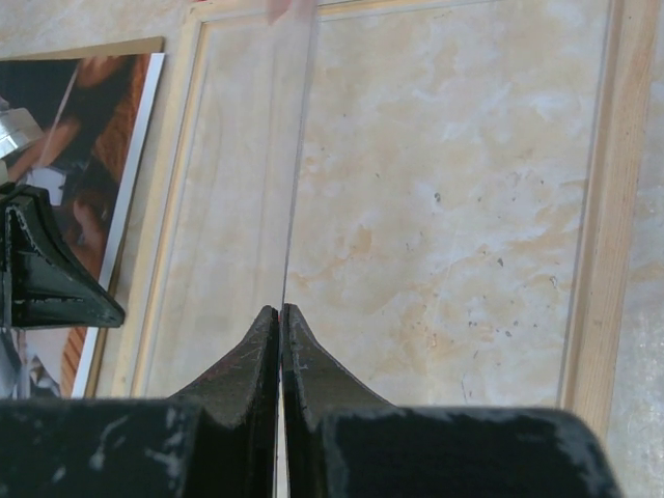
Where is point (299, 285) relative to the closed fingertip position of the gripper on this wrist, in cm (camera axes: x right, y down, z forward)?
(-0.7, 0.5, 17.8)

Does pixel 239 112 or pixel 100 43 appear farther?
pixel 100 43

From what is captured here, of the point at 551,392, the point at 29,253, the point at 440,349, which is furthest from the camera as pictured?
the point at 29,253

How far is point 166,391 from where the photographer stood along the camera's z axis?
0.356m

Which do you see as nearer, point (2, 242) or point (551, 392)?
point (551, 392)

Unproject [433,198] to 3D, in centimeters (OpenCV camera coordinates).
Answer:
(6.5, -3.3, 30.0)

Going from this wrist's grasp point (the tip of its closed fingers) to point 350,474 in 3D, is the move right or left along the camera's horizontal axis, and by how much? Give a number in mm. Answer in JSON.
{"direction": "right", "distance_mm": 18}

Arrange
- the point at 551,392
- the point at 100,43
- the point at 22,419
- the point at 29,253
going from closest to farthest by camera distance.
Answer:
the point at 22,419 < the point at 551,392 < the point at 29,253 < the point at 100,43

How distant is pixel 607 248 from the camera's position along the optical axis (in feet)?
0.855

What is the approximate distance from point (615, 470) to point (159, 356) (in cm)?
31.7

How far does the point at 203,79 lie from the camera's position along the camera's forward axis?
0.388 meters

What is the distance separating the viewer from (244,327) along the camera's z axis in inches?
13.29

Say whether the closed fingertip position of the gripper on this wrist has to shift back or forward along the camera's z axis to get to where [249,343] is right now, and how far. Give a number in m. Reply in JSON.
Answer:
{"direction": "back", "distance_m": 0.042}

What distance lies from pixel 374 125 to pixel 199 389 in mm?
274

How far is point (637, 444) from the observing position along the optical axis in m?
0.242

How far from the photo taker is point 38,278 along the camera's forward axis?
317mm

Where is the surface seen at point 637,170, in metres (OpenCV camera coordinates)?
(0.168, -0.043, 0.261)

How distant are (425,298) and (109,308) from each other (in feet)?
0.799

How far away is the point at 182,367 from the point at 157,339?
0.116 feet

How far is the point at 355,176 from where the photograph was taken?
1.057 ft

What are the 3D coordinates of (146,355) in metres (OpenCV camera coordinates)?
(-0.157, 0.090, 0.367)

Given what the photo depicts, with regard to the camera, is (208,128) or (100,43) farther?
(100,43)

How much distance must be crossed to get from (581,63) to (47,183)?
0.478 m

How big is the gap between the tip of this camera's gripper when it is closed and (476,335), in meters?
0.169

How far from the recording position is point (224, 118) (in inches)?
14.68

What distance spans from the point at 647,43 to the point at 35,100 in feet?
1.804

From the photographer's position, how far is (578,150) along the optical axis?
0.273m
